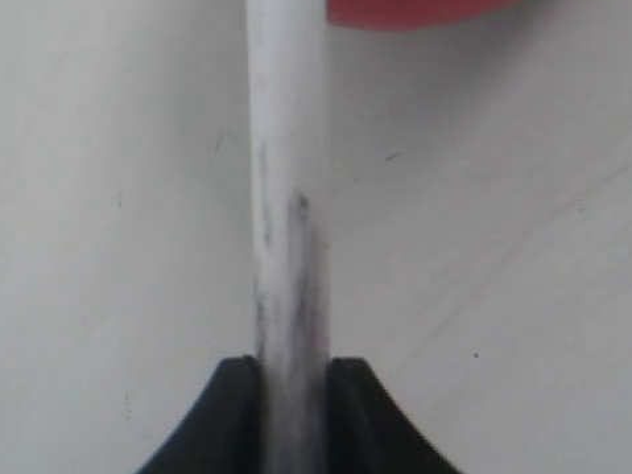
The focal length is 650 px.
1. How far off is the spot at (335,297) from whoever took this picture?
26.6 cm
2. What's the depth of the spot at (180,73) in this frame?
28.3 cm
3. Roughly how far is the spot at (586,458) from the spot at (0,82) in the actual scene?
33.1 cm
